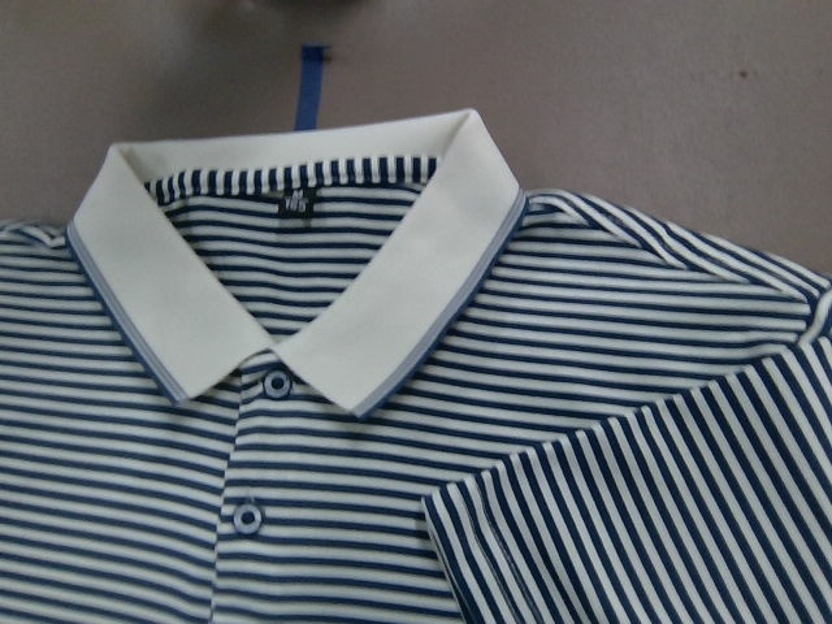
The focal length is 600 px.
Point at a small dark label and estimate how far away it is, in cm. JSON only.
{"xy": [295, 204], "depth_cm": 24.9}
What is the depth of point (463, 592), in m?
0.201
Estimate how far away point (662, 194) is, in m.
0.240
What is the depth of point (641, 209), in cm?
24.0
